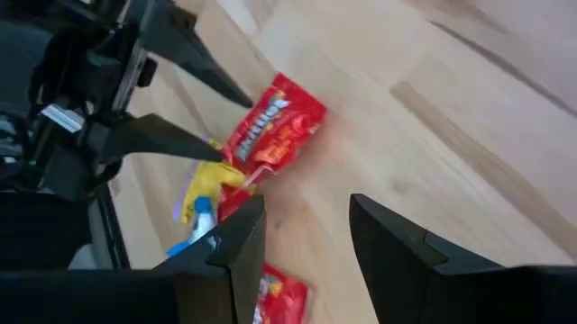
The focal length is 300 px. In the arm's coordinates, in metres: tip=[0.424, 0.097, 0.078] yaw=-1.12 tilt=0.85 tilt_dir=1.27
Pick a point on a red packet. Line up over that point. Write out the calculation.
Red packet: at (285, 117)
Spot straight below the gripper: (393, 212)
Error right in the picture ≈ -0.067 m
Error up in the picture ≈ 0.067 m
Picture right, in the arm's axes = (cos(yaw), sin(yaw)) = (cos(-1.12), sin(-1.12)) = (0.436, -0.900)
Picture up, in the arm's axes = (-sin(yaw), cos(yaw)) = (0.900, 0.436)
Move = error right × picture right + error up × picture up = -0.067 × (0.436, -0.900) + 0.067 × (0.900, 0.436) = (0.031, 0.090) m
Target = tip + move = (0.424, 0.097) + (0.031, 0.090) = (0.455, 0.187) m
Distance to move = √(0.031² + 0.090²) = 0.095 m
Lined up before the move (within 0.02 m)? 0.095 ≥ 0.02, so no
